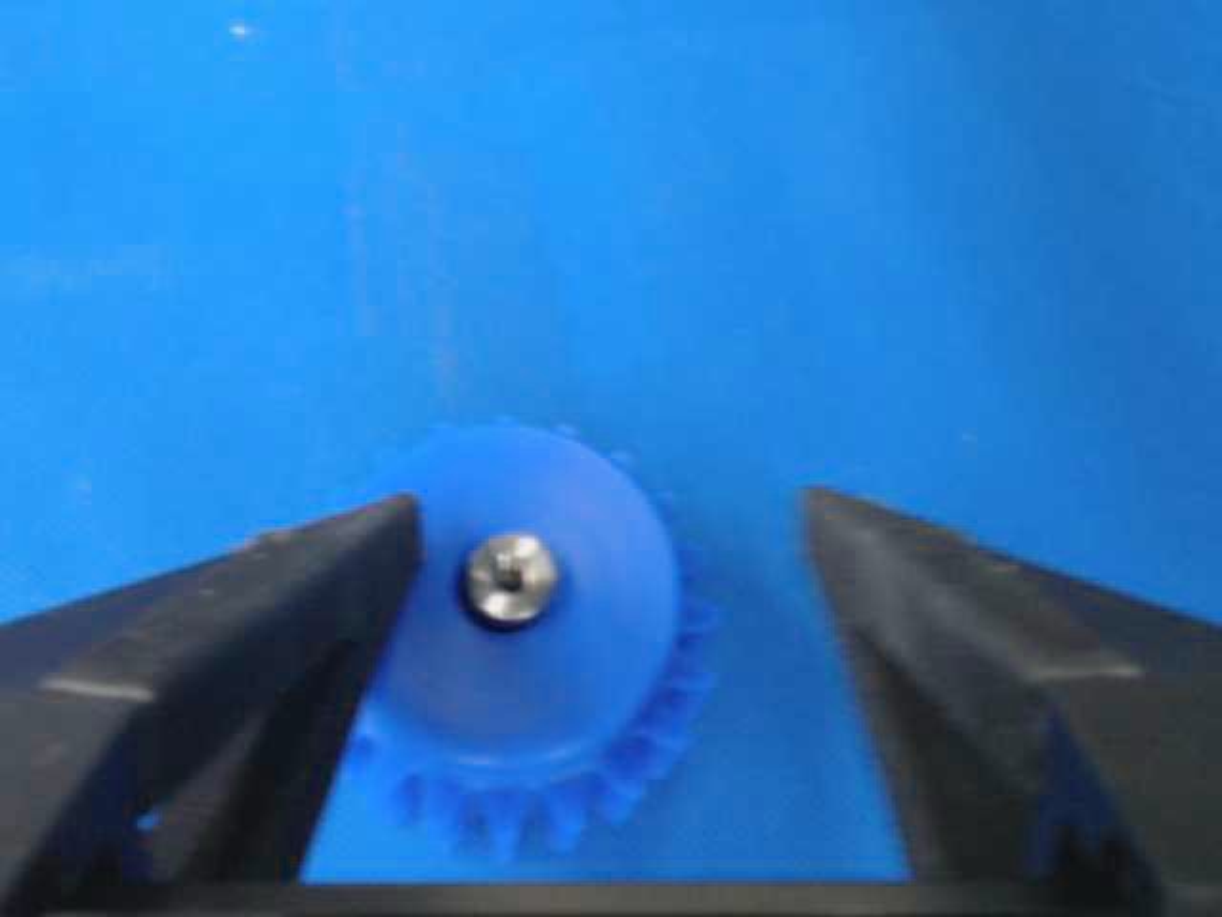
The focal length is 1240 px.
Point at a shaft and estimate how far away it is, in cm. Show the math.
Position in the image: (510, 579)
Opposite edges: (464, 581), (556, 581)
Apparent size = 556 - 464 = 92 px
Physical size: about 1.2 cm
Distance = focal length * physical size / apparent size = 1240 * 1.2 / 92 = 16.2 cm
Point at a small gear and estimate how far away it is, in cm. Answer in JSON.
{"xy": [552, 667], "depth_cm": 15.8}
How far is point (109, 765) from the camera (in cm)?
8.2
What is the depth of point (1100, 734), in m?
0.084
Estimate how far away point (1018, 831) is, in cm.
11.7
